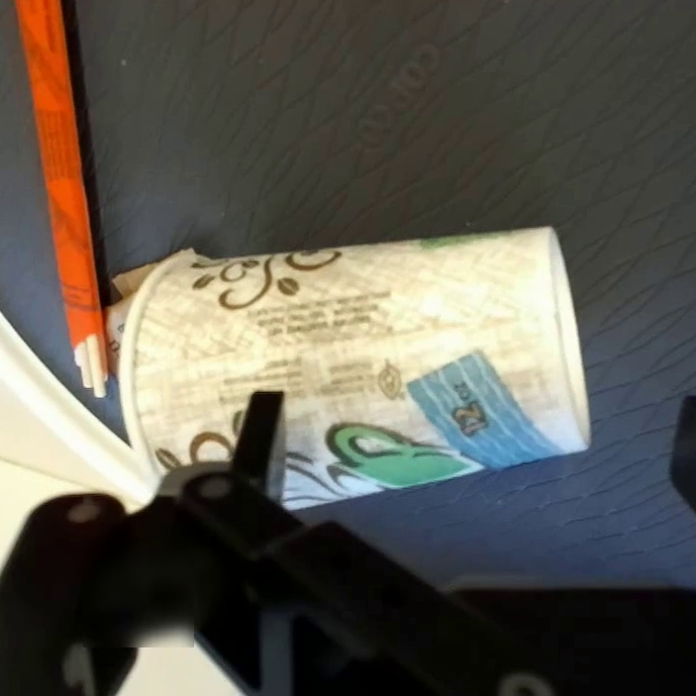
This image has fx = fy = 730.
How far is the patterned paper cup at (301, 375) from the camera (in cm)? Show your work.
True size ≈ 11.6 cm
Edge pixels: (122, 387), (580, 357)
Size in the image = √((580 − 122)² + (387 − 357)²) = 459 px
Depth = focal length × true size ÷ size in the image = 730 × 11.6 ÷ 459 = 18.4 cm
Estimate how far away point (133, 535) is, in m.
0.110
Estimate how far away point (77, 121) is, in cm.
25.2
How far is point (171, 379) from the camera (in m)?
0.190
